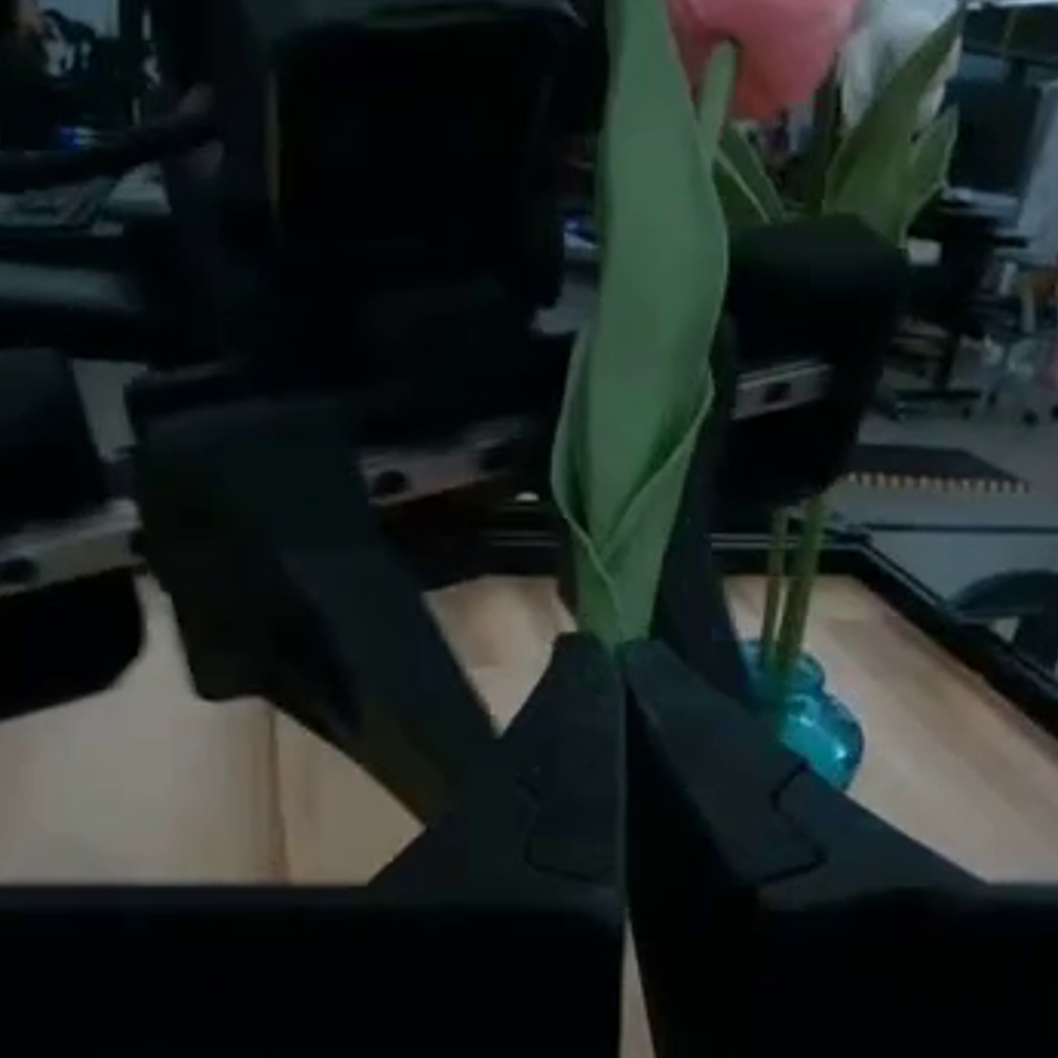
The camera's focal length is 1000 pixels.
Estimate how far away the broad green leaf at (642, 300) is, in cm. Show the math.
Physical span ≈ 1.6 cm
Opposite edges: (598, 295), (720, 309)
Apparent span = √((720 - 598)² + (309 - 295)²) = 123 px
Distance = focal length × physical span / apparent span = 1000 × 1.6 / 123 = 13.0 cm
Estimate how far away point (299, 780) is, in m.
0.397
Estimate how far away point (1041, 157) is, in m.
4.698
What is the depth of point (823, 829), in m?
0.065
